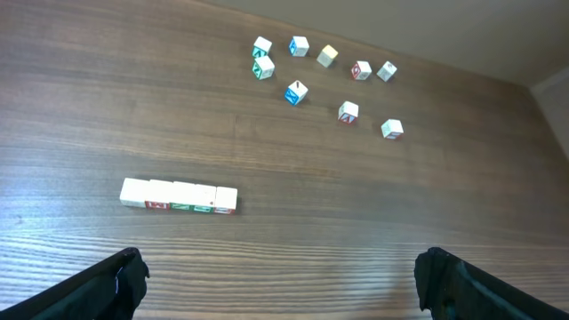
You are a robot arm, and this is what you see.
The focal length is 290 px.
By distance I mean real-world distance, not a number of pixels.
A straight line from the spot at pixel column 277, row 116 to the spot at pixel column 294, row 241 would be 9 inches long.
A straight line from the spot at pixel column 462, row 44 to the spot at pixel column 148, row 153 would be 31 inches long.
A straight line from the spot at pixel column 212, row 247 to the spot at pixel column 383, row 152 would be 15 inches long.
The spot at pixel column 294, row 82 appears at a camera distance of 22 inches.
